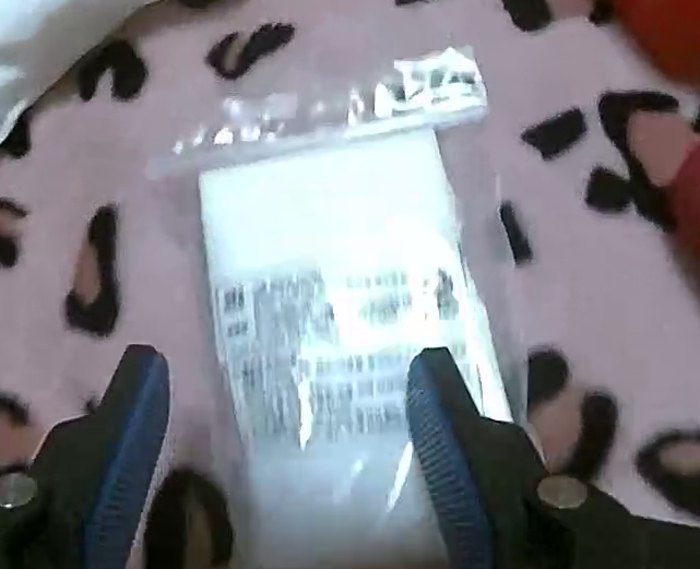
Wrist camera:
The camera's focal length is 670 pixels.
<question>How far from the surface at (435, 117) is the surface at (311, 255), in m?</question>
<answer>About 0.053 m</answer>
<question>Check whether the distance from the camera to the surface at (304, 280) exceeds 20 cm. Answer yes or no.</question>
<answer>No</answer>
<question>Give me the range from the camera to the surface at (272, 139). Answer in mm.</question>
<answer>About 169 mm</answer>
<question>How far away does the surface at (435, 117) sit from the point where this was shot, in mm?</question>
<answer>About 165 mm</answer>
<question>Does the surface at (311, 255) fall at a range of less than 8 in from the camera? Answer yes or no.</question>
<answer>Yes</answer>
